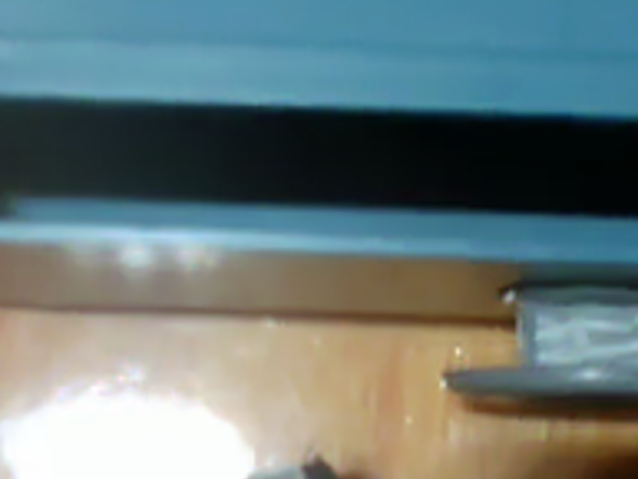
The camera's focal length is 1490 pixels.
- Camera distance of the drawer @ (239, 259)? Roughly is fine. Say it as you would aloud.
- Eight inches.
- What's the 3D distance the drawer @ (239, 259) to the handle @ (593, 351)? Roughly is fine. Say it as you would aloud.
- Two inches.
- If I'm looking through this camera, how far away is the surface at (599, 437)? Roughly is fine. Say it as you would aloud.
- Ten inches.
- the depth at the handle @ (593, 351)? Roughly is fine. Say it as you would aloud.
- Nine inches.
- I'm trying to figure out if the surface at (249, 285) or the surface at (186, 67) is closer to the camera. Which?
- The surface at (186, 67).
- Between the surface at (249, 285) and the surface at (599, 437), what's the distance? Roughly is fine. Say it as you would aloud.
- Three inches.
